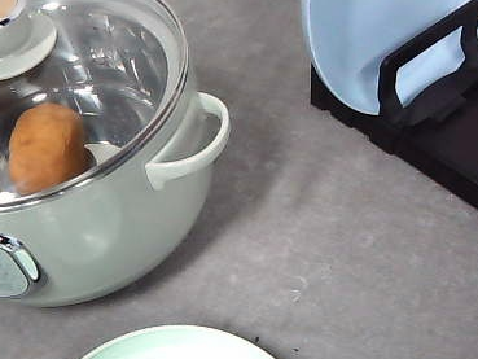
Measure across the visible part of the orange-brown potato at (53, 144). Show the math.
Real span ≈ 5.8 cm
Endpoints: (10, 155), (83, 137)
Span in pixels = √((83 - 10)² + (155 - 137)²) = 75 px
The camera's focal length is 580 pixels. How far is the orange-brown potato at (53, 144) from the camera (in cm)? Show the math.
Distance from the camera = focal length · real span / span in pixels = 580 · 5.8 / 75 = 44.9 cm
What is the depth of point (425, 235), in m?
0.441
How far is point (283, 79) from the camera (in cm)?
56.3
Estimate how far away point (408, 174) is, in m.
0.474
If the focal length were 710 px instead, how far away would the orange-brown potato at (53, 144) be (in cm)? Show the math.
Distance from the camera = focal length · real span / span in pixels = 710 · 5.8 / 75 = 54.9 cm
